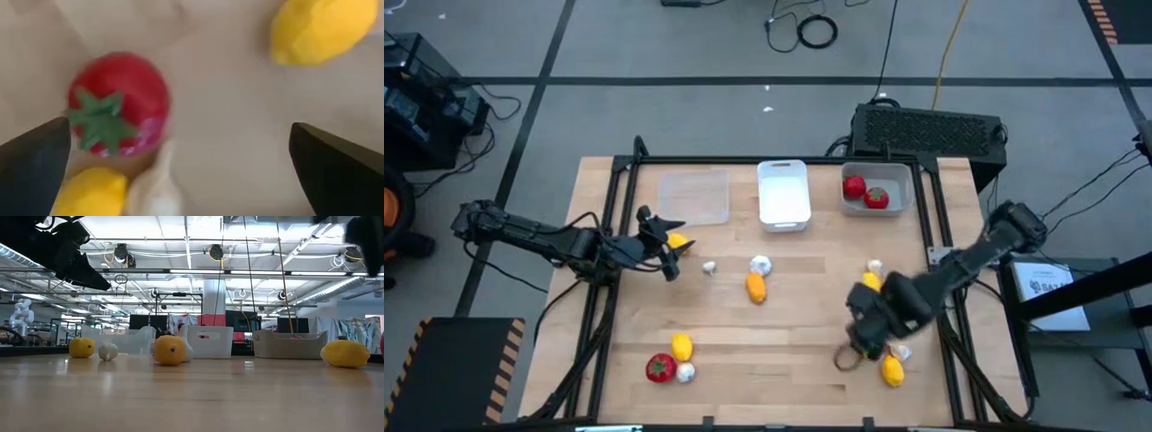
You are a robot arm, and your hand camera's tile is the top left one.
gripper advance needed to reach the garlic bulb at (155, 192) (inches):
3.5
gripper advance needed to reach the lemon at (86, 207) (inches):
3.1
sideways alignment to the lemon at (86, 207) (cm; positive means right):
-6.0
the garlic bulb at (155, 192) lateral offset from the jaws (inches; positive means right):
-0.4
